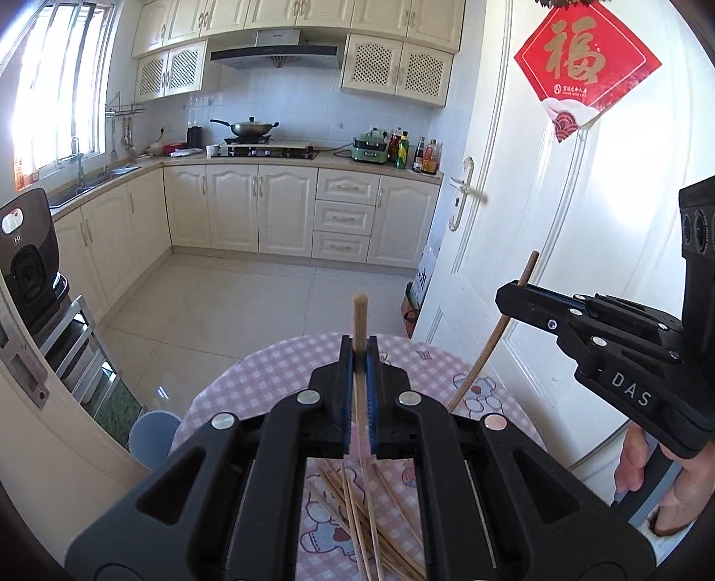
What distance is there between the spot at (278,246) and the spot at (368,283)? Report lengths in centimetres.
Answer: approximately 70 centimeters
What's the z-distance of the spot at (391,69) from the camera? Report lengths in centimetres.
Answer: approximately 151 centimeters
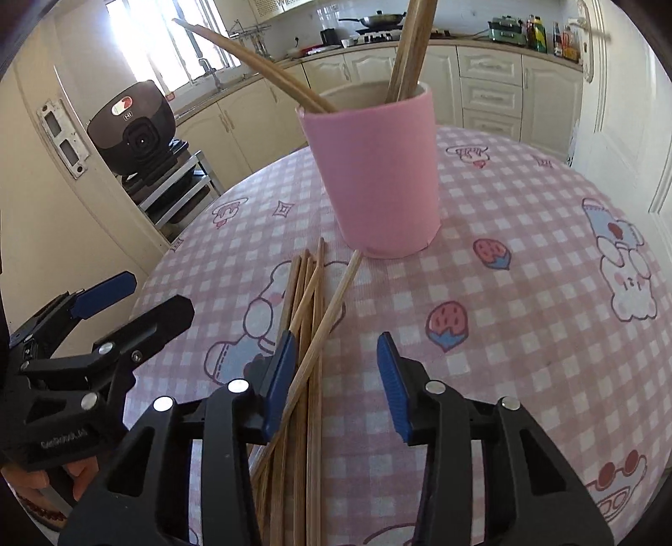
What distance is there between the spot at (450,311) and the spot at (340,170)? Report lengths in centimetres.
Answer: approximately 10 centimeters
What's the z-distance of the spot at (209,88) from the camera? Report lengths in centimetres.
Answer: approximately 153 centimeters
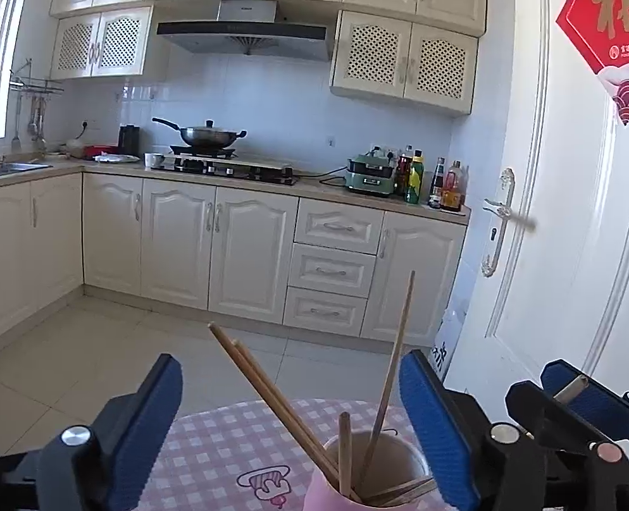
What distance is there between the spot at (157,99) and the spot at (365,360)? Report lengths in centimetres.
Answer: approximately 198 centimeters
What's the z-distance of the spot at (365,360) from the camera? Report lengths in centimetres.
Answer: approximately 188 centimeters
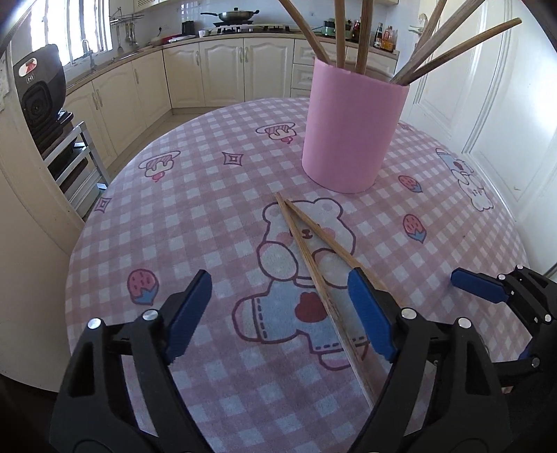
What distance is there between the spot at (434,208) and the spot at (315,40)? Report lengths in centimetres.
Answer: approximately 20 centimeters
What's the z-distance of the spot at (301,166) from the camera? Report lengths in centimetres.
Answer: approximately 21 centimeters
